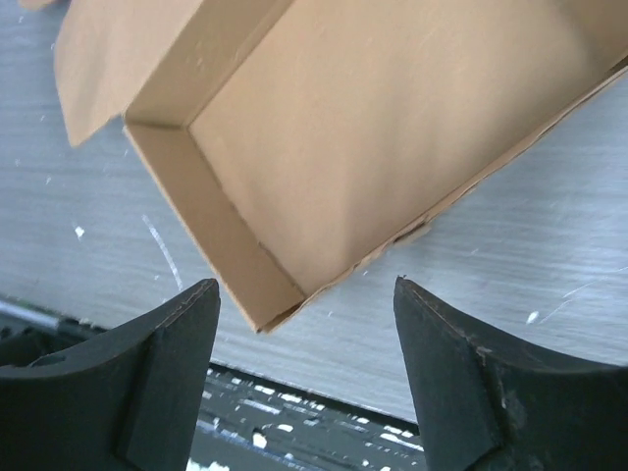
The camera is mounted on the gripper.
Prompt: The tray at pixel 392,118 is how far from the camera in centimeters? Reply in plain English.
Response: Its depth is about 26cm.

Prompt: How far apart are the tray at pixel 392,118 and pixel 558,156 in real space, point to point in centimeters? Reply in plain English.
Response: About 10cm apart.

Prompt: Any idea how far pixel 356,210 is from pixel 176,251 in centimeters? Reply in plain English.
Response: My estimate is 18cm.

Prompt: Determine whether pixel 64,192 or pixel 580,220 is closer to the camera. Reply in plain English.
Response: The nearer one is pixel 580,220.

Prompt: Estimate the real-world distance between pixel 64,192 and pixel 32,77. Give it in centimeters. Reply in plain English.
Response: Close to 13cm.

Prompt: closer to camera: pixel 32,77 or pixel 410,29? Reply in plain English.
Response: The nearer one is pixel 410,29.

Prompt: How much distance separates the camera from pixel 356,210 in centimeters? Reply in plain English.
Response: It's about 28cm away.

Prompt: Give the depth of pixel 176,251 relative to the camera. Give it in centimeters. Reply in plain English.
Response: About 35cm.

